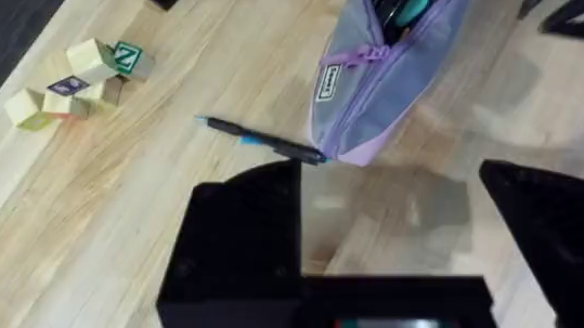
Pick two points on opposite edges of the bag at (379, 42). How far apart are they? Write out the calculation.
Physical span ≈ 10.0 cm
Edge pixels: (337, 24), (438, 68)
Apparent span = √((438 - 337)² + (68 - 24)²) = 110 px
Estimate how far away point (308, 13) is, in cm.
42.6
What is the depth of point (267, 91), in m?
0.412
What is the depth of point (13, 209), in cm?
41.0
